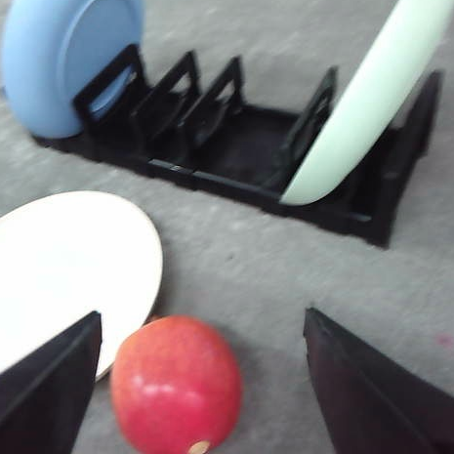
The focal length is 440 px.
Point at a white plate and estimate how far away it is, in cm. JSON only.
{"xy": [70, 254], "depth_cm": 40.5}
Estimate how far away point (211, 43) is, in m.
0.583
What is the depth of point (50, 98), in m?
0.399
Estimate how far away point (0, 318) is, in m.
0.377
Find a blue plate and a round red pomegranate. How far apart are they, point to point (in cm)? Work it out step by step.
Blue plate: at (66, 31), depth: about 37.0 cm
Round red pomegranate: at (175, 376), depth: about 23.5 cm
Gap across the image: about 25.9 cm
Depth gap = 37.0 - 23.5 = 13.5 cm
Total distance = sqrt(gap across the image^2 + depth gap^2) = sqrt(25.9^2 + 13.5^2) = 29.2 cm
